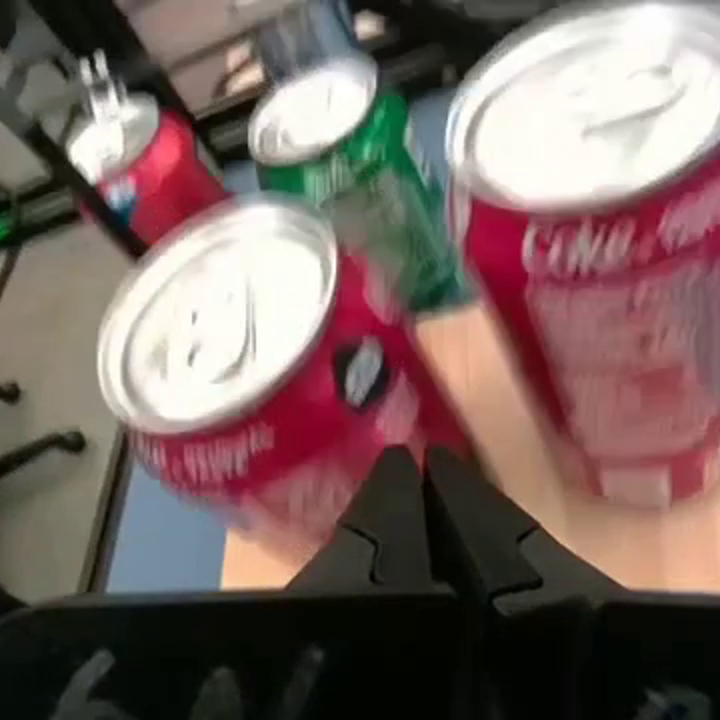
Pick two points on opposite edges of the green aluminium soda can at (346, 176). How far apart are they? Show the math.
Actual span ≈ 9.9 cm
Edges: (302, 74), (402, 303)
Span in pixels = √((402 - 302)² + (303 - 74)²) = 250 px
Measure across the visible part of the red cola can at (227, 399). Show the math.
Actual span ≈ 5.7 cm
Edges: (139, 461), (387, 289)
Span in pixels = √((387 - 139)² + (461 - 289)²) = 302 px
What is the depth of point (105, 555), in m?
0.320
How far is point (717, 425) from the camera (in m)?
0.149
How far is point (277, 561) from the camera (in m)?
0.229
